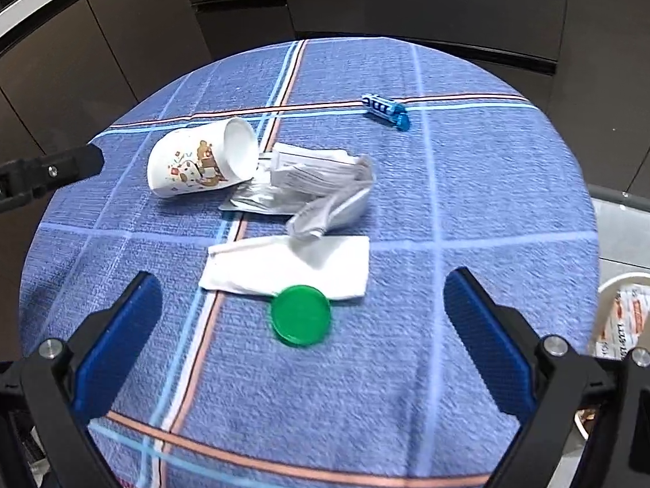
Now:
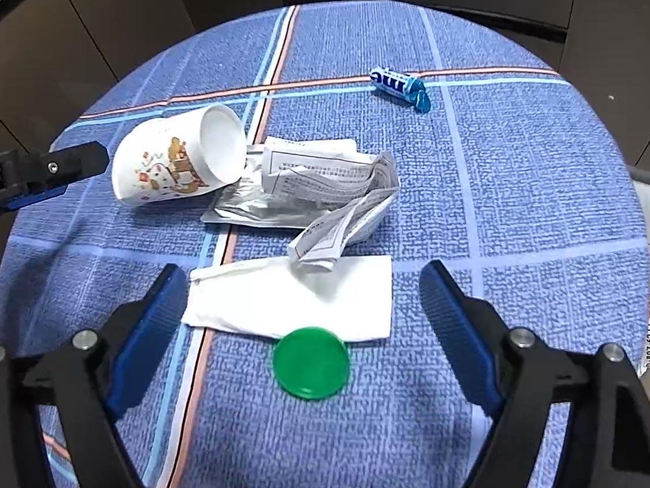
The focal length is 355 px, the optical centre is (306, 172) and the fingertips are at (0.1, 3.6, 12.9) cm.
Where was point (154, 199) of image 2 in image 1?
[181, 191]
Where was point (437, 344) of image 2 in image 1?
[403, 306]
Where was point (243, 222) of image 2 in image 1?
[253, 210]
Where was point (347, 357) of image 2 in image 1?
[330, 312]
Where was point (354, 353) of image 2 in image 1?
[336, 309]
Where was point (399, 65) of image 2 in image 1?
[387, 93]
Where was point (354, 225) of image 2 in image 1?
[336, 208]
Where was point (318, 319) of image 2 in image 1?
[308, 281]
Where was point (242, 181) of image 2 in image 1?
[253, 180]
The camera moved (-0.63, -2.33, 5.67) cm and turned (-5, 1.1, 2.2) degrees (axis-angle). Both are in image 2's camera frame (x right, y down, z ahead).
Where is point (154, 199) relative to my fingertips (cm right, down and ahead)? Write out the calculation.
Same point in image 1: (181, 191)
Lens distortion: small
Corrected for the turn = (181, 191) rotated by (5, -1.1, -2.2) degrees = (174, 165)
Parallax in y = 165 − 199 = -34 px
Pixels from centre = 165 − 172 = -7 px
Depth = (focal length × move down − pixels from centre × move ahead) / parallax = (355 × (-2.33) − (-7) × 5.67) / (-34) = (-827.15 − (-39.69)) / (-34) = -787.46 / (-34) = 23.2 cm
Right of the camera ≈ -10.6 cm
Down from the camera ≈ 1.9 cm
Offset = (right, down, depth) − fingertips = (-10.6, 1.9, 23.2) − (0.1, 3.6, 12.9) = (-10.7, -1.7, 10.3) cm
Between the fingers? no
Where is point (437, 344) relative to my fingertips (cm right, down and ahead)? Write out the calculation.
Same point in image 1: (403, 306)
Lens distortion: too large to triangulate
Estimated depth ≈ 15.0 cm
Right of the camera ≈ 6.4 cm
Down from the camera ≈ 8.4 cm
Offset = (right, down, depth) − fingertips = (6.4, 8.4, 15.0) − (0.1, 3.6, 12.9) = (6.3, 4.8, 2.1) cm
Between the fingers? no
